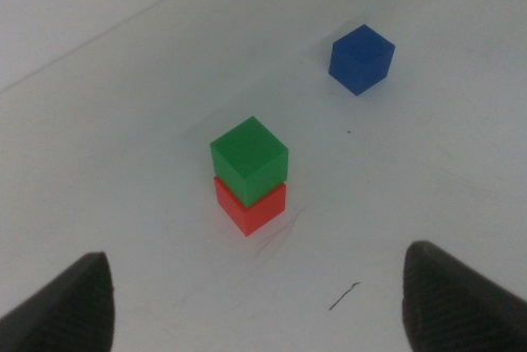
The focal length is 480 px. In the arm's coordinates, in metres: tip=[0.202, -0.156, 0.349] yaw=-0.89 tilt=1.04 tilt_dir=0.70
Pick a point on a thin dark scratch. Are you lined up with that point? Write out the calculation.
Thin dark scratch: at (347, 291)
Spot straight below the gripper: below the image
Error right in the image ≈ 0.070 m
Error up in the image ≈ 0.126 m
Image right, in the arm's axes = (cos(yaw), sin(yaw)) = (cos(-0.89), sin(-0.89)) = (0.629, -0.777)
Image up, in the arm's axes = (-sin(yaw), cos(yaw)) = (0.777, 0.629)
Move = error right · image right + error up · image up = 0.070 · (0.629, -0.777) + 0.126 · (0.777, 0.629) = (0.142, 0.025) m
Goal = tip + move = (0.202, -0.156) + (0.142, 0.025) = (0.344, -0.131) m
Length of the move = √(0.142² + 0.025²) = 0.144 m
Lined up (within 0.02 m)? 0.144 ≥ 0.02, so no
